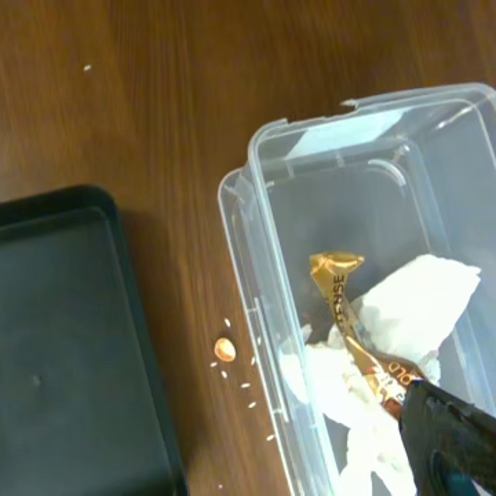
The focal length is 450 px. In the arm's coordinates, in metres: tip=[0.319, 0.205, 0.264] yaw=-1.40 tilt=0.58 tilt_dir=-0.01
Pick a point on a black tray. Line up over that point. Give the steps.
Black tray: pixel (2, 305)
Spot straight below the gripper: (146, 330)
Offset right in the image: about -0.115 m
Offset up in the image: about 0.018 m
Image right, in the arm's axes = (cos(yaw), sin(yaw)) = (cos(-1.40), sin(-1.40)) = (0.170, -0.985)
Image up, in the arm's axes = (-sin(yaw), cos(yaw)) = (0.985, 0.170)
Move = offset right * image right + offset up * image up = -0.115 * (0.170, -0.985) + 0.018 * (0.985, 0.170) = (-0.002, 0.116) m
Goal = tip + move = (0.319, 0.205) + (-0.002, 0.116) = (0.317, 0.321) m
Distance to move = sqrt((-0.002)^2 + 0.116^2) = 0.116 m
Lined up before moving (within 0.02 m)? 0.116 >= 0.02, so no
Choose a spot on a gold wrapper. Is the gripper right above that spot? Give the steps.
Gold wrapper: pixel (390, 372)
Spot straight below the gripper: (146, 330)
Offset right in the image: about 0.183 m
Offset up in the image: about -0.028 m
Image right, in the arm's axes = (cos(yaw), sin(yaw)) = (cos(-1.40), sin(-1.40)) = (0.170, -0.985)
Image up, in the arm's axes = (-sin(yaw), cos(yaw)) = (0.985, 0.170)
Move = offset right * image right + offset up * image up = 0.183 * (0.170, -0.985) + (-0.028) * (0.985, 0.170) = (0.004, -0.185) m
Goal = tip + move = (0.319, 0.205) + (0.004, -0.185) = (0.323, 0.020) m
Distance to move = sqrt(0.004^2 + (-0.185)^2) = 0.185 m
Lined up (within 0.02 m)? 0.185 >= 0.02, so no
